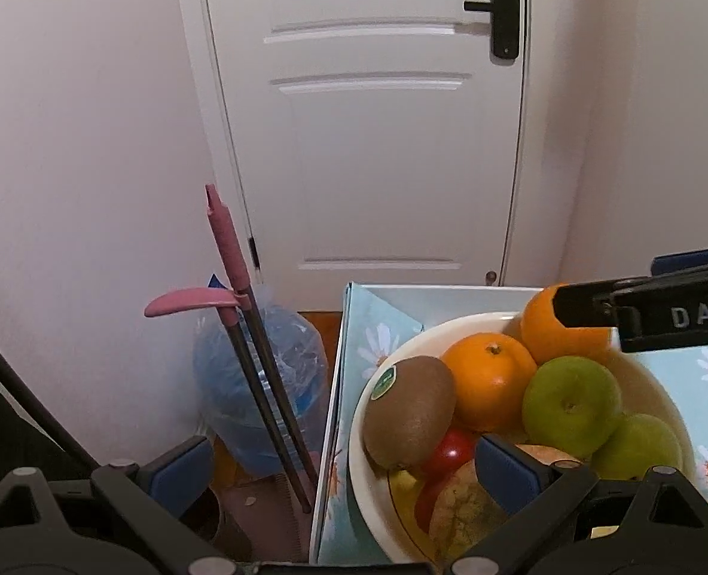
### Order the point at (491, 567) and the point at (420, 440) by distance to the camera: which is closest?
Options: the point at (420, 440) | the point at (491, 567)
the point at (491, 567)

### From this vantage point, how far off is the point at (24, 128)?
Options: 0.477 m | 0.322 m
0.477 m

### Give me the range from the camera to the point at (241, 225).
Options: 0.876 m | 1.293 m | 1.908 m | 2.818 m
1.293 m

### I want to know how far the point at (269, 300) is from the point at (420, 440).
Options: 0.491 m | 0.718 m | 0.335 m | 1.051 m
0.718 m

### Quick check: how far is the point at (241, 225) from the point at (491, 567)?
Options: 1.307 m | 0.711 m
1.307 m

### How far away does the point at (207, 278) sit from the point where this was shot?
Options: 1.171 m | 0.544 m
1.171 m

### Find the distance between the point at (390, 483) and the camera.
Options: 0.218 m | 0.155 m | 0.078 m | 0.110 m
0.218 m

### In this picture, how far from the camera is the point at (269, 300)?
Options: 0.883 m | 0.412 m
0.883 m

